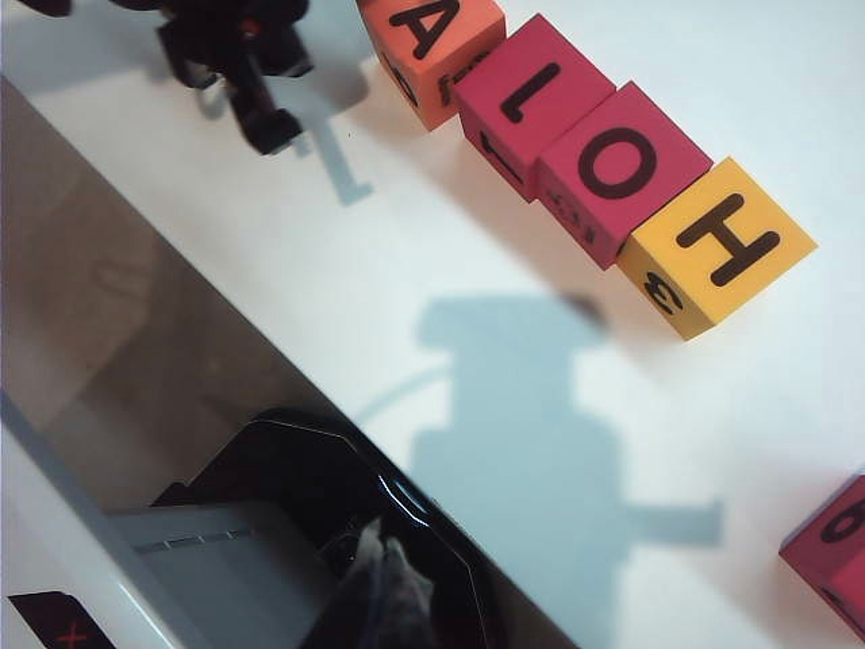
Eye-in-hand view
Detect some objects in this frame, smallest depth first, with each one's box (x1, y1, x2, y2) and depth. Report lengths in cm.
red letter block: [780, 471, 865, 641]; 24.1 cm
yellow letter block: [616, 158, 816, 339]; 24.2 cm
red letter block: [538, 82, 712, 269]; 25.2 cm
red letter block: [455, 15, 615, 201]; 26.3 cm
red letter block: [358, 0, 505, 130]; 27.4 cm

